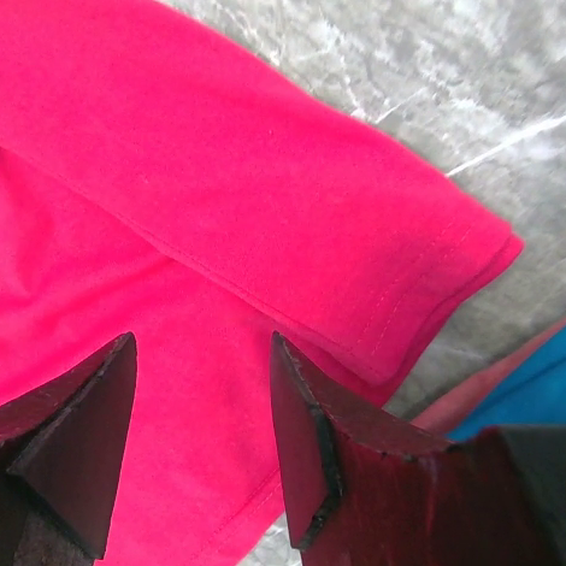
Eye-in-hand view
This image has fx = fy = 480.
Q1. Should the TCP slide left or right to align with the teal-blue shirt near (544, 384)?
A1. right

